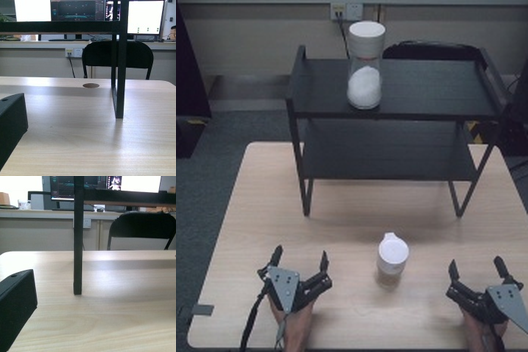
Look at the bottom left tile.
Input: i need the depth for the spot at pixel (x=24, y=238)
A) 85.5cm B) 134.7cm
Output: B
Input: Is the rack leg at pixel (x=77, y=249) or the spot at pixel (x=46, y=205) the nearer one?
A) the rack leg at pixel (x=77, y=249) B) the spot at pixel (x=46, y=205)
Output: A
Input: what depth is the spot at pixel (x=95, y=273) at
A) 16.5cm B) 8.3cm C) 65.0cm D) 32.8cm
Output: D
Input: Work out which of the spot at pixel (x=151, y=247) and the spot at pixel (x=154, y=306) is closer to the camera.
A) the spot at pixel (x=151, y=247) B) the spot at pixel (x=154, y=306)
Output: B
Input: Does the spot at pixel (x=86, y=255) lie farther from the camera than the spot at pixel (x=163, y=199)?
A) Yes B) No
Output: A
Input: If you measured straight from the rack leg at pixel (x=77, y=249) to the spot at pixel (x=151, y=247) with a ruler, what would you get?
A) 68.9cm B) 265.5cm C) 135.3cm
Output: C
